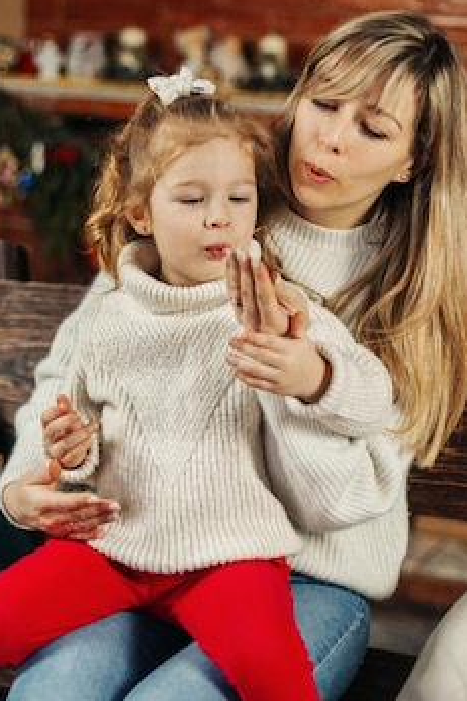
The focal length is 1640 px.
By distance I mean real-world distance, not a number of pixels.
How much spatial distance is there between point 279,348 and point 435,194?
1.22 ft

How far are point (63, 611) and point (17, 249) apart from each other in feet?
2.75

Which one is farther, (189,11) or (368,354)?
(189,11)

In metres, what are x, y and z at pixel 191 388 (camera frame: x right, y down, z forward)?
(-0.05, 0.04, 1.82)

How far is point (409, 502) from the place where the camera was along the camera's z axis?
2.14 metres

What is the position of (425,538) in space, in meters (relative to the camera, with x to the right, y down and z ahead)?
(0.48, 0.47, 4.11)

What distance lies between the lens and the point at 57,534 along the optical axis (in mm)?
1782

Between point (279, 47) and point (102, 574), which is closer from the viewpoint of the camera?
point (102, 574)

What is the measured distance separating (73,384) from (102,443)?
88mm

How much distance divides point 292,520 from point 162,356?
24 centimetres

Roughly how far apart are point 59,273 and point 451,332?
2.49 metres

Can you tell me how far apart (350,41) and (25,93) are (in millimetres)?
2404

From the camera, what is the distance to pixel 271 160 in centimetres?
188

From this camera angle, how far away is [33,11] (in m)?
4.48

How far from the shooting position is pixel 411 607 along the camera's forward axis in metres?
3.76

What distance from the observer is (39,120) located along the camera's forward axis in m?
4.06

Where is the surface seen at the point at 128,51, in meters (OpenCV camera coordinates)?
(-0.27, -0.77, 4.21)

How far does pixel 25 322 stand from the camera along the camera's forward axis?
2302 millimetres

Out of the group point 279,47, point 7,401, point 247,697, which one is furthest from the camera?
point 279,47

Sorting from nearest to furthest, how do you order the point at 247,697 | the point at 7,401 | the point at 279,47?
the point at 247,697
the point at 7,401
the point at 279,47

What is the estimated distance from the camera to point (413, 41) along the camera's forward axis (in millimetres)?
1897

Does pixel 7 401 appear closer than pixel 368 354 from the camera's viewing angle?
No

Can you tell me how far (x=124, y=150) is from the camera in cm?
190
